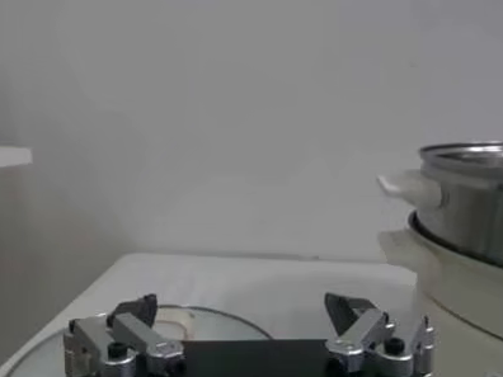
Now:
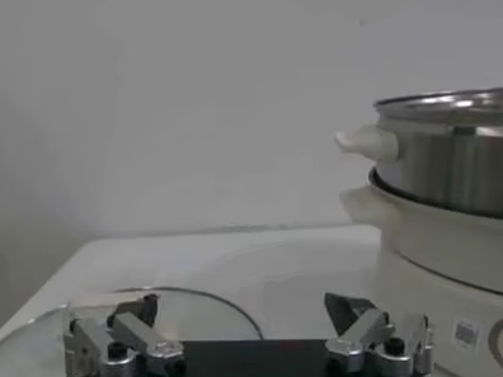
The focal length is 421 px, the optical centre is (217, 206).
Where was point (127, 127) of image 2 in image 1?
[175, 148]
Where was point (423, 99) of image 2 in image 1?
[470, 147]
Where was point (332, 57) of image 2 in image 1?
[380, 97]
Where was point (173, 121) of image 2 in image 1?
[219, 146]
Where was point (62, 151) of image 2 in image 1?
[111, 166]
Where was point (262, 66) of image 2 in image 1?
[310, 100]
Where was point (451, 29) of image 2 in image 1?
out of view
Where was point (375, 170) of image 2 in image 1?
[415, 215]
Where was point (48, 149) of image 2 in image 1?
[99, 162]
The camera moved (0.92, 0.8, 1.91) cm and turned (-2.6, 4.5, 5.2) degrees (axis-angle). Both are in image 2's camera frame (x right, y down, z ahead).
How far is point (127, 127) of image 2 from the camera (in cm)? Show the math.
In image 1: (175, 148)
Lens distortion: small
Without the rotation = (175, 148) rotated by (2.6, -4.5, -5.2) degrees = (135, 133)
Shift in x = 135 - 127 = 8 px, too small to triangulate
Depth by eye ≈ 71.0 cm
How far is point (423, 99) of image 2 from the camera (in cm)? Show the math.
In image 1: (470, 147)
Lens distortion: small
Without the rotation = (470, 147) rotated by (2.6, -4.5, -5.2) degrees = (422, 110)
Shift in y = 110 - 99 = 11 px
Pixels from centre = 110 - 206 = -96 px
Depth = (focal length * move down - pixels from centre * move ahead) / shift = (421 * 0.8 - (-96) * 1.91) / 11 = (336.8 - (-183.36)) / 11 = 520.16 / 11 = 47.3 cm
